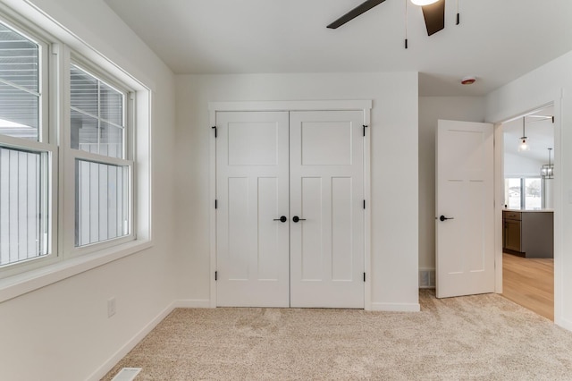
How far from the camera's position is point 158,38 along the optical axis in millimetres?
2350

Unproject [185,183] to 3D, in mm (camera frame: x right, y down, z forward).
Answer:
(-1076, -72, 3047)

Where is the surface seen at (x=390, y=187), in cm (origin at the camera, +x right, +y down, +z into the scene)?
(109, -3, 297)

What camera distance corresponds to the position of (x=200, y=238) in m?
3.04

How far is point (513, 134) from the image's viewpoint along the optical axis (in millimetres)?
6812

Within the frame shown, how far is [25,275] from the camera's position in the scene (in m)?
1.42

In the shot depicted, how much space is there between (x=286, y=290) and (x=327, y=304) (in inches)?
17.8

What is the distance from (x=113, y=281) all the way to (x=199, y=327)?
0.92m

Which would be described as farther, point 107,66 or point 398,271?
point 398,271

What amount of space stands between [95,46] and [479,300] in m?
4.21

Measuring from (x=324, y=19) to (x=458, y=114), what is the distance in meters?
2.51

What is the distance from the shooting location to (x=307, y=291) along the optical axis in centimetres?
298

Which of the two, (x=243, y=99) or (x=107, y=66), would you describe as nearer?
(x=107, y=66)

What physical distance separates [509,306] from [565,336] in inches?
25.0

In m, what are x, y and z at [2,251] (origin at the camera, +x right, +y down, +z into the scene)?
(-1.37, 0.29, 1.37)

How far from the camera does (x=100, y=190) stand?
2.08 m

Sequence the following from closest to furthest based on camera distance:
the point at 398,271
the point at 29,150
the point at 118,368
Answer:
the point at 29,150
the point at 118,368
the point at 398,271

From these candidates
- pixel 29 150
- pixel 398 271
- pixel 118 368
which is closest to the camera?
pixel 29 150

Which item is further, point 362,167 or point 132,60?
point 362,167

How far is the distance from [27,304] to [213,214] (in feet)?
5.74

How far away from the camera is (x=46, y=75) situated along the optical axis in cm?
160

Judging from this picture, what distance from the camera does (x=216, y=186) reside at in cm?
303

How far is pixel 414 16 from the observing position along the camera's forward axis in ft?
6.66
